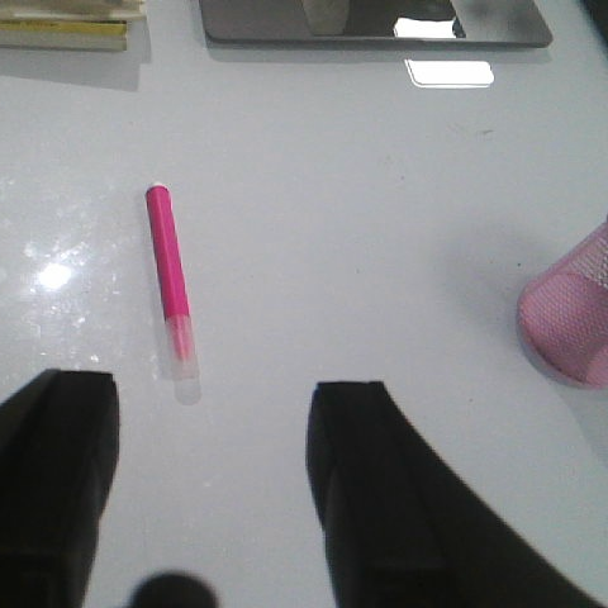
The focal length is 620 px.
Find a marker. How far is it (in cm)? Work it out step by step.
Location: (160, 203)
Edge pixels: (156, 183), (186, 379)
Size in the image = √((186 − 156)² + (379 − 183)²) = 198 px
Actual size ≈ 12.8 cm
Distance from the camera = focal length × actual size / size in the image = 620 × 12.8 / 198 = 40.1 cm
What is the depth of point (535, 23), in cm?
54.6
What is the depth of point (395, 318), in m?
0.40
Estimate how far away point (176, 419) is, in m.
0.34
